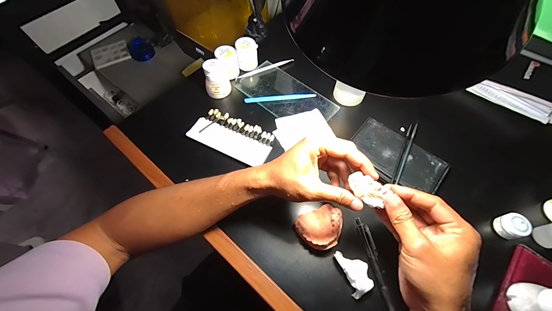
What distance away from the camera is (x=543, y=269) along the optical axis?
12.98 inches

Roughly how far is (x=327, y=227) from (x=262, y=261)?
0.10m

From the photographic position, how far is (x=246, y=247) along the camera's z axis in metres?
0.35

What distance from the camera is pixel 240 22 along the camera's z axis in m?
0.76

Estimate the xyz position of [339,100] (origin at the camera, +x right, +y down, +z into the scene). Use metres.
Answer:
(0.128, -0.111, 0.488)

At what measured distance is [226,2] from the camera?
0.68 m

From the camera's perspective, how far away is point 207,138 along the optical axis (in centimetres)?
44.1

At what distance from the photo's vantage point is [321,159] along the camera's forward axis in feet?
1.08

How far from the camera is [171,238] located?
0.32m

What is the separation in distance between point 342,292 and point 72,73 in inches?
46.38

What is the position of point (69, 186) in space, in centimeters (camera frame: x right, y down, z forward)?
(-113.8, 17.3, 132.9)

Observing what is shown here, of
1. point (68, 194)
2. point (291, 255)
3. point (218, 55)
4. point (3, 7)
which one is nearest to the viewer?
point (291, 255)

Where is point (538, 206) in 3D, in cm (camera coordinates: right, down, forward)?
(42.6, 8.2, 39.2)

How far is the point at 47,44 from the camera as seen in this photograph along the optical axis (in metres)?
0.81

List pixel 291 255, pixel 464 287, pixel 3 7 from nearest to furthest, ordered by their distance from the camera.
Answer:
pixel 464 287, pixel 291 255, pixel 3 7

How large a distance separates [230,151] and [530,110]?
1.832 ft

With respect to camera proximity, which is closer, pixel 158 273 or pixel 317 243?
pixel 317 243

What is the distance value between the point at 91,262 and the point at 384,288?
0.36 meters

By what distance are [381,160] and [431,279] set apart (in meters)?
0.20

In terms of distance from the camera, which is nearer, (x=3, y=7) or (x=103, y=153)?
(x=3, y=7)

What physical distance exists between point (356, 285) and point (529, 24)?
0.31m

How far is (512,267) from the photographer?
0.33 metres
